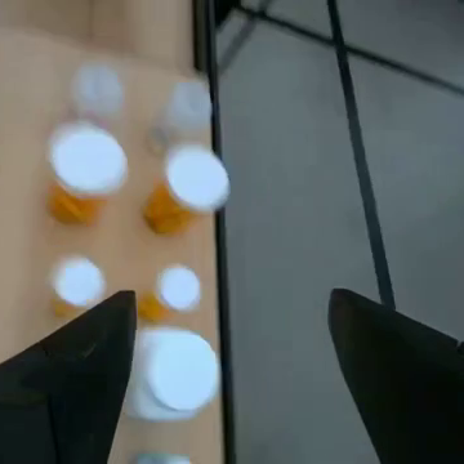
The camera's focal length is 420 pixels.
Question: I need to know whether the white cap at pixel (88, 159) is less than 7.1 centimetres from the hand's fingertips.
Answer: No

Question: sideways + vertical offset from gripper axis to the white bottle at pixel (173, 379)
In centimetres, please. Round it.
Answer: Left by 2 centimetres, down by 9 centimetres

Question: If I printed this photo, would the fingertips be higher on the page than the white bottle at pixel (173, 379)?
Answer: Yes

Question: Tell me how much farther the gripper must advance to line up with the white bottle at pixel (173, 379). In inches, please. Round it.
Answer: 3 inches

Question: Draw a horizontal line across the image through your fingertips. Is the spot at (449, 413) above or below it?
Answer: Below

